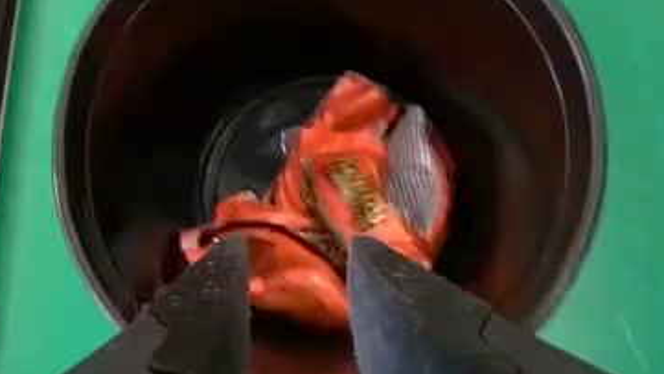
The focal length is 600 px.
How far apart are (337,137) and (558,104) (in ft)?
0.31

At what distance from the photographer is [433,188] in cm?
23.2

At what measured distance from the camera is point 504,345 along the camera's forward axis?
0.07 meters

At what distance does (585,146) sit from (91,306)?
0.708 ft

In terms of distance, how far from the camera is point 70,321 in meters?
0.27

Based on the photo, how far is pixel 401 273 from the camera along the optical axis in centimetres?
9.1

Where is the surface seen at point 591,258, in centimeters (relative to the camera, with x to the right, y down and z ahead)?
(10.6, 2.9, 26.6)

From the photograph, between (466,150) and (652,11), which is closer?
(466,150)

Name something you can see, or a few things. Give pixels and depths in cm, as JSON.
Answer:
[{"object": "black cup", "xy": [96, 41], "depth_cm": 16.9}]

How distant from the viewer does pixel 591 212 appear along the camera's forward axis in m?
0.15

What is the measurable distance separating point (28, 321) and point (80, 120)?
14.6 centimetres

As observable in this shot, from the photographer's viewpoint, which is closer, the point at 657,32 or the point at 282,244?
the point at 282,244

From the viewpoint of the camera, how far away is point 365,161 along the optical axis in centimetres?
23.6

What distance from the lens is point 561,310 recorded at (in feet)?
0.86

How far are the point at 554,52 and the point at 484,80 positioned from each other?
39 millimetres

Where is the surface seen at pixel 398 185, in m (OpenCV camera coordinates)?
(0.024, -0.001, 0.236)

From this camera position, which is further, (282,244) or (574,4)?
(574,4)

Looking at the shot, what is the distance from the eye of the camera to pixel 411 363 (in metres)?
0.08
